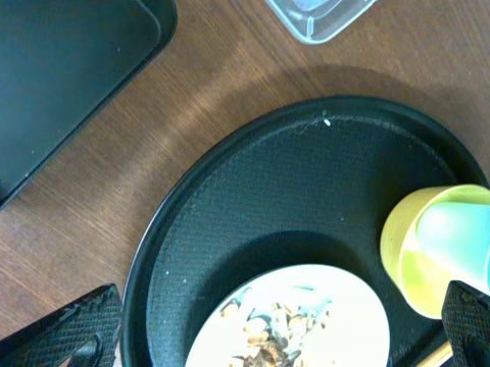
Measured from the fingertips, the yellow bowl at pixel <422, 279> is 0.24 meters away.
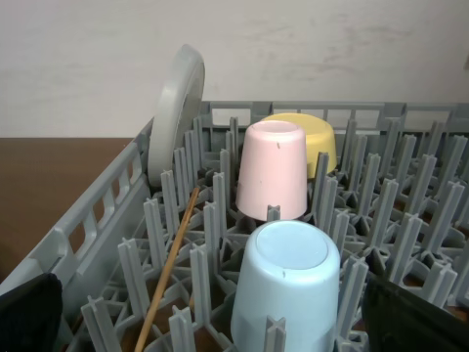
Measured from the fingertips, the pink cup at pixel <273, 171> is 0.21 meters away.
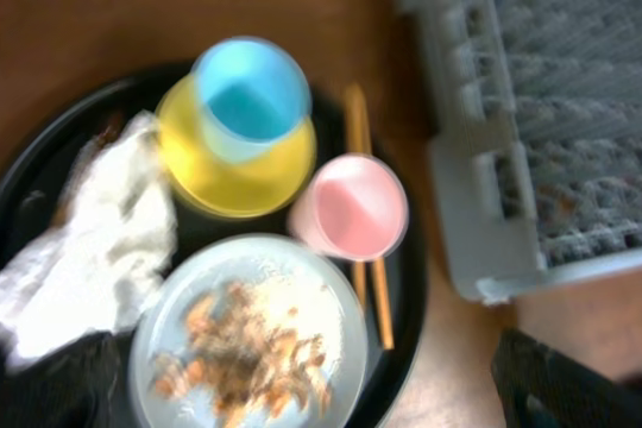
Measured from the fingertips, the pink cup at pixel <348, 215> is 0.24 meters away.
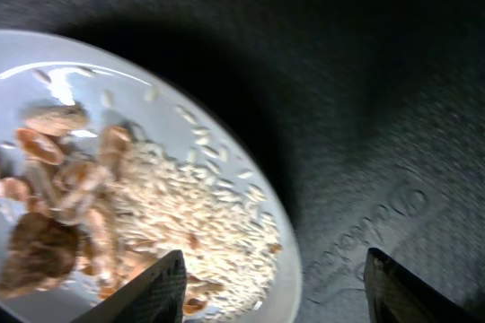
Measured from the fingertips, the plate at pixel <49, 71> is 0.11 meters away.
